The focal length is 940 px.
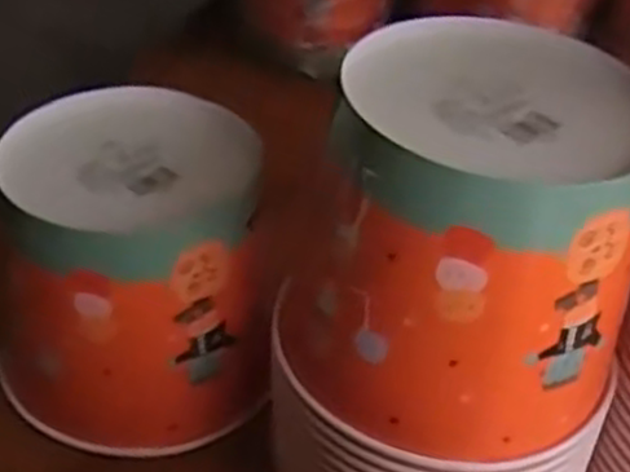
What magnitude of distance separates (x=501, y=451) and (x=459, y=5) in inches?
17.20

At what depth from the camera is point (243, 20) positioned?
79.8 centimetres

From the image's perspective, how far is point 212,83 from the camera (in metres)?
0.83

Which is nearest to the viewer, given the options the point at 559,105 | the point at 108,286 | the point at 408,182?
the point at 408,182

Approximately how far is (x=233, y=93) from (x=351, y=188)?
474mm

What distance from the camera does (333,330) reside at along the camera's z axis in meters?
0.39

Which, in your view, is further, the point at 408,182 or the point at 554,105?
the point at 554,105

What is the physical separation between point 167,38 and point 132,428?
50.7cm

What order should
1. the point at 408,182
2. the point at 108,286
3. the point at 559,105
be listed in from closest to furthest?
the point at 408,182 < the point at 559,105 < the point at 108,286

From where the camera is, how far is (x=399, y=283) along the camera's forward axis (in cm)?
35.9

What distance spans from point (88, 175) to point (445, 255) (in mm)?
203

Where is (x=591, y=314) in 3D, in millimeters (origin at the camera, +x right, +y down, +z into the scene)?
(108, 31, 368)

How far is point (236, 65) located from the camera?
2.668 ft

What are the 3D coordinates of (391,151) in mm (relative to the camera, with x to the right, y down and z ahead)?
(28, -31, 346)

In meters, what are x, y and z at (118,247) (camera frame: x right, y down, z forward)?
(-0.090, 0.005, 0.426)

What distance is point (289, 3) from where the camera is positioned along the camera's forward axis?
76.0 cm

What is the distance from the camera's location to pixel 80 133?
1.574 ft

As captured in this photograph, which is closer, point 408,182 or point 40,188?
point 408,182

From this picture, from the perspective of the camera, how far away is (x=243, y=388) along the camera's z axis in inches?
19.38

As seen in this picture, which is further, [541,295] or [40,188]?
[40,188]

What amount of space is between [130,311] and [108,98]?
11.8 cm

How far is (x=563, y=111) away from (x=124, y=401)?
255 mm

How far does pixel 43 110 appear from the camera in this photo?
1.555 feet
